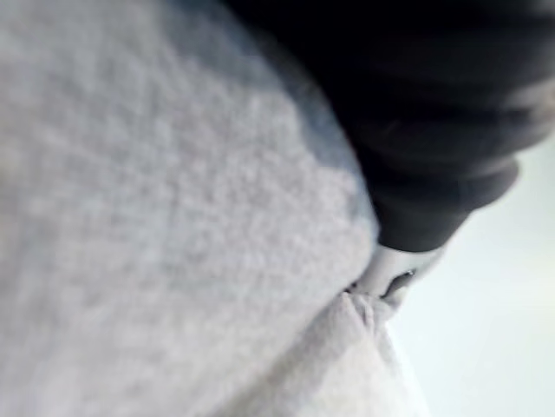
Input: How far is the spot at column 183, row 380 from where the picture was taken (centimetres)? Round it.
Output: 8 cm
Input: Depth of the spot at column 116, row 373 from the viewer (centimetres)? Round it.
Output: 7 cm
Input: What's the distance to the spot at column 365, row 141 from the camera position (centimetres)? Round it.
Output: 7 cm
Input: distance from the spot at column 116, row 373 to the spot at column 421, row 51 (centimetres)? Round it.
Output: 11 cm
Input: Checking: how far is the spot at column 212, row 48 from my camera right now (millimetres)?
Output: 51 mm
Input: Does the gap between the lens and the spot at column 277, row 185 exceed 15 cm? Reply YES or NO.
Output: NO
